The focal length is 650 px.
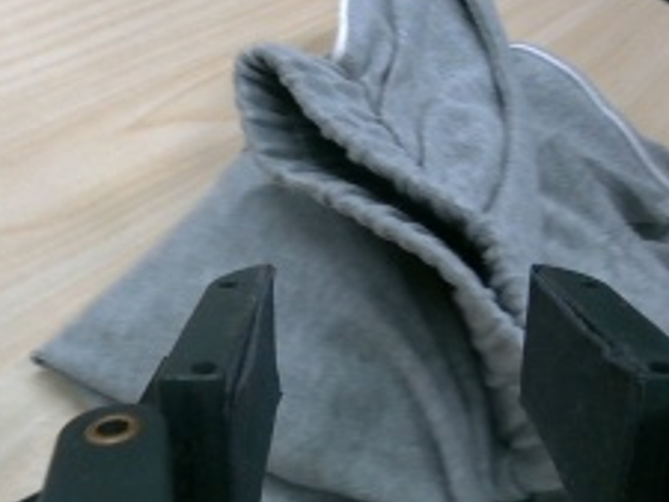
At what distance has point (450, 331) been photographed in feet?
0.587

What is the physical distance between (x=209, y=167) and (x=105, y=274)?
0.056m

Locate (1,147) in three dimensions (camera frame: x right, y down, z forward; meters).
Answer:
(-0.106, -0.033, 0.208)

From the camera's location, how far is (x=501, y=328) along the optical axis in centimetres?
15.5

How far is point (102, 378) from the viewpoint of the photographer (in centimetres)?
16.0

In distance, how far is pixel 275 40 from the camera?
0.285 meters

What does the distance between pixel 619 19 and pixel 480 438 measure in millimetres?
324

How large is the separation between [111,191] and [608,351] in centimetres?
17.0

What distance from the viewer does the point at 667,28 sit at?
0.399m

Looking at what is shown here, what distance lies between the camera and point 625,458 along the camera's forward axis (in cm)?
7.0

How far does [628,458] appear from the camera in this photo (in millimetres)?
70

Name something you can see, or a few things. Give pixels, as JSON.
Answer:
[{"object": "waistband", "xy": [420, 230]}]

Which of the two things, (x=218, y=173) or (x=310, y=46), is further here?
(x=310, y=46)

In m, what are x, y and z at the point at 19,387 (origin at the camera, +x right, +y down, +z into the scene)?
(-0.078, 0.034, 0.159)

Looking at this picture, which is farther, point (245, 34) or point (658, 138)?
point (658, 138)

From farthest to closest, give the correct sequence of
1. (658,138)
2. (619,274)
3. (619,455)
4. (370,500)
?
(658,138), (619,274), (370,500), (619,455)

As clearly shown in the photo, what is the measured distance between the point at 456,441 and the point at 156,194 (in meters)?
0.121

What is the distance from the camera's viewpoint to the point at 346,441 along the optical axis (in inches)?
6.38
